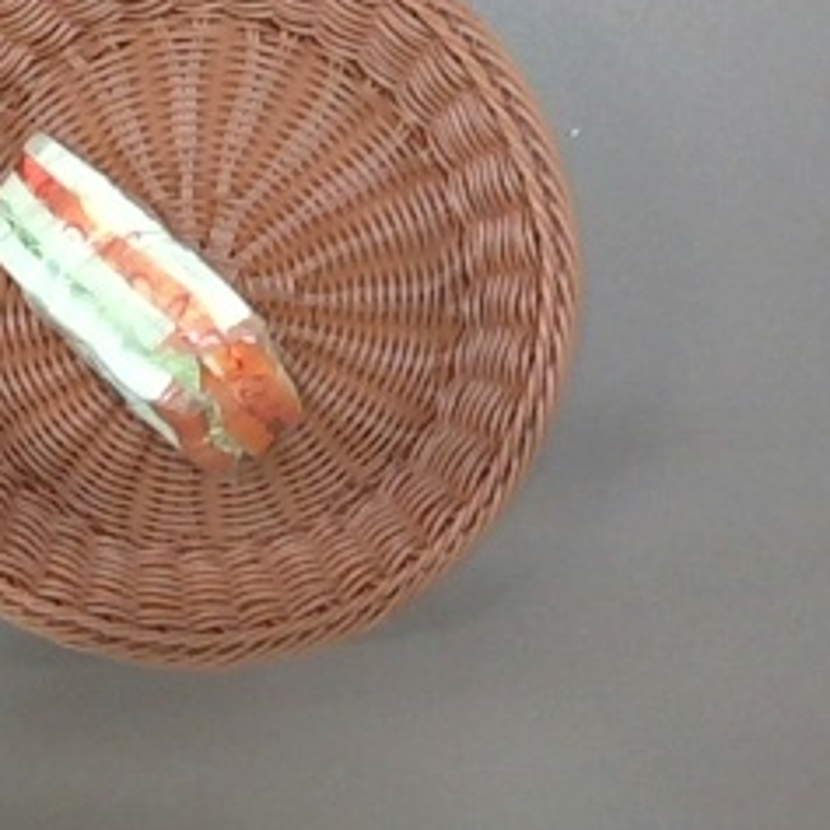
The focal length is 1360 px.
1. Suppose a camera move to centre the sandwich is too large. Which side of centre will the sandwich end up on, left or right?
1. right
2. left
1
2. Trimming one side off the image so that the sandwich is cut out, which side goes, the right or left?
1. left
2. right
1
